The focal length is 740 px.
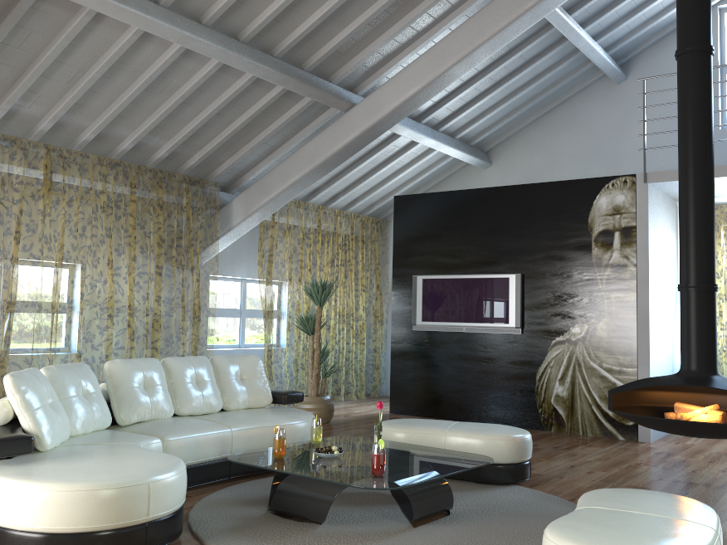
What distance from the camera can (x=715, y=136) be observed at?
847cm

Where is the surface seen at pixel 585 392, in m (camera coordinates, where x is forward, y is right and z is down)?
(7.46, 2.23, 1.21)

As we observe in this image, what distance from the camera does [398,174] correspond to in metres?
9.76

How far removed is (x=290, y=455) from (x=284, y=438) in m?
0.17

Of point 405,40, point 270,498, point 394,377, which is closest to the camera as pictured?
point 270,498

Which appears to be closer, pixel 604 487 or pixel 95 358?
pixel 604 487

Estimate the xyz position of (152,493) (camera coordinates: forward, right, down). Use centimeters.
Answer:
(333, -95, 100)

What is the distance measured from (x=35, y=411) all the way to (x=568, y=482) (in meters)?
3.52

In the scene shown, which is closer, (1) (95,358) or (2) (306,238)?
(1) (95,358)

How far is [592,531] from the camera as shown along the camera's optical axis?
2.69m

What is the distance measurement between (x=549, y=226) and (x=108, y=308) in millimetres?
10182

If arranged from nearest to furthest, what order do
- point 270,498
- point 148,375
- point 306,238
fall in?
1. point 270,498
2. point 148,375
3. point 306,238

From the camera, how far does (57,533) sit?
312 centimetres

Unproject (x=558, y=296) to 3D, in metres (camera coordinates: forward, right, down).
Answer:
(7.68, 2.02, 0.25)

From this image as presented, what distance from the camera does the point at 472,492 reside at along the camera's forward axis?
4.75m

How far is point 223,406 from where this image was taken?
547cm

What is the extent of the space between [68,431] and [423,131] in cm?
566

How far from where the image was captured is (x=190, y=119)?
23.2ft

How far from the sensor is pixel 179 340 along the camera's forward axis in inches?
494

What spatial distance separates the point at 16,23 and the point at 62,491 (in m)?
3.66

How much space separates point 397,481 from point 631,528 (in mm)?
1246

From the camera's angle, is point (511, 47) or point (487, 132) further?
point (487, 132)

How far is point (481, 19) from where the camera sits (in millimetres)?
6588
